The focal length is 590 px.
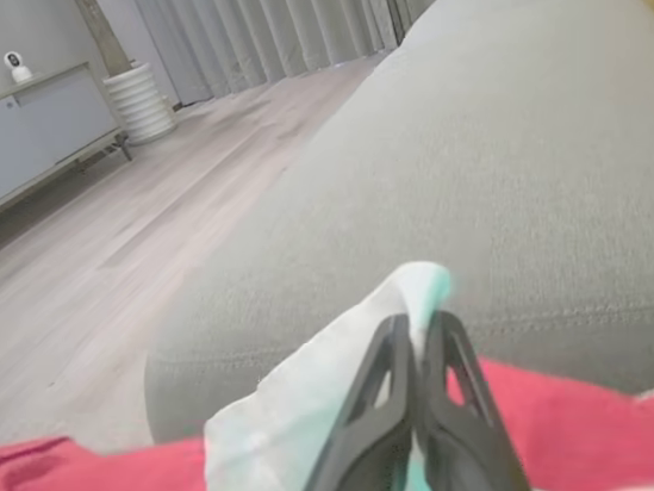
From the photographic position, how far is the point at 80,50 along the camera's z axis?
3.428 m

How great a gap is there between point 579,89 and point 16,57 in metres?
3.036

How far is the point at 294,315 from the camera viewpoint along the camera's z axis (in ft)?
1.505

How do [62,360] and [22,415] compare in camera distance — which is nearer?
[22,415]

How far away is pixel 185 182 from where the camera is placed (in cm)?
240.8

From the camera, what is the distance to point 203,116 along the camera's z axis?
3657mm

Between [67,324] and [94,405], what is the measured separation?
0.471m

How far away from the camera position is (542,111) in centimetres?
60.0

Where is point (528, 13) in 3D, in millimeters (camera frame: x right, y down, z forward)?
(388, -448, 1114)

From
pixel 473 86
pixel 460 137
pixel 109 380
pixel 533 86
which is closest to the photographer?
pixel 460 137

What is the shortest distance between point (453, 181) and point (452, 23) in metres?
0.942

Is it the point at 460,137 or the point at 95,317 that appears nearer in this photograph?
the point at 460,137

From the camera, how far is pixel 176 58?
4.048 m

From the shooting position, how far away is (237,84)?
3993mm

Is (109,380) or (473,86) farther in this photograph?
(109,380)

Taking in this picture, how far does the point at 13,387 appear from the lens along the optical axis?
1.353 m

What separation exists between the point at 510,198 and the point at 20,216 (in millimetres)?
2892

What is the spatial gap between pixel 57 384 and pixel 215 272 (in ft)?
2.933

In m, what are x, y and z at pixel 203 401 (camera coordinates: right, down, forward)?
(-0.097, 0.124, 0.476)

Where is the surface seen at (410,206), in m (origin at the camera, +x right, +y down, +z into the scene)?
(0.072, -0.033, 0.503)

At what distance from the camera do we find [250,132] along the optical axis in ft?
9.230

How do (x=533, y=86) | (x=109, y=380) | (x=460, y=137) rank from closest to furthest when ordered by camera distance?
(x=460, y=137)
(x=533, y=86)
(x=109, y=380)

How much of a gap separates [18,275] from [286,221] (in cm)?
177.4
